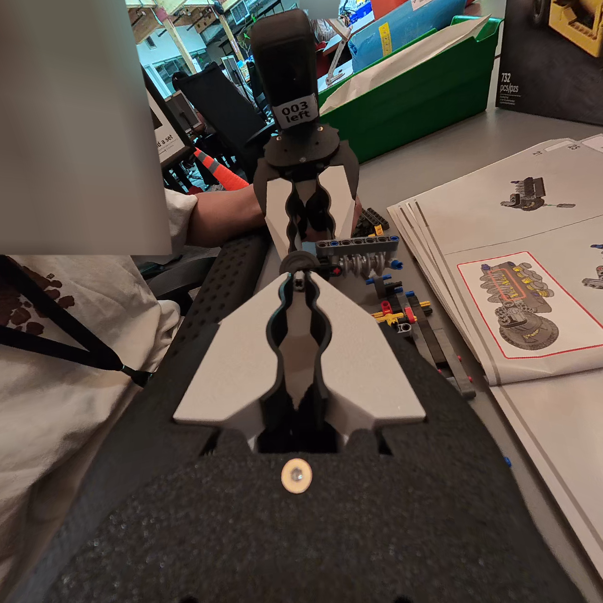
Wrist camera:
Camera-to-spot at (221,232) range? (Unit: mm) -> about 440 mm
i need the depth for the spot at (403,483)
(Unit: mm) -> about 49 mm
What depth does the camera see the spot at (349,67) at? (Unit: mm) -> about 1234 mm
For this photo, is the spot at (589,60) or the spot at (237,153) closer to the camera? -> the spot at (589,60)
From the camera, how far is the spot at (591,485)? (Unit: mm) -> about 120 mm
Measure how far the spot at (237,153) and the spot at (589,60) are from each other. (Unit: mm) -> about 1231 mm
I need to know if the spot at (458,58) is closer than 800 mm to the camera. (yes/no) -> yes
